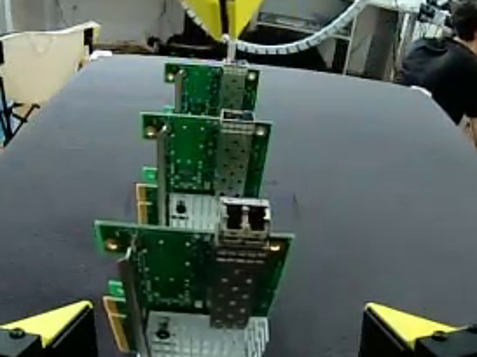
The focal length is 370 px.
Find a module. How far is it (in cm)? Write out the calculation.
Position in the image: (203, 258)
Edge pixels: (96, 226), (271, 226)
Apparent span = 271 − 96 = 175 px
True span ≈ 5.7 cm
Depth = focal length × true span ÷ apparent span = 370 × 5.7 ÷ 175 = 12.1 cm
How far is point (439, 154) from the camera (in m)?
0.482
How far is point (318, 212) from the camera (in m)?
0.356
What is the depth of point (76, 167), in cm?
38.0
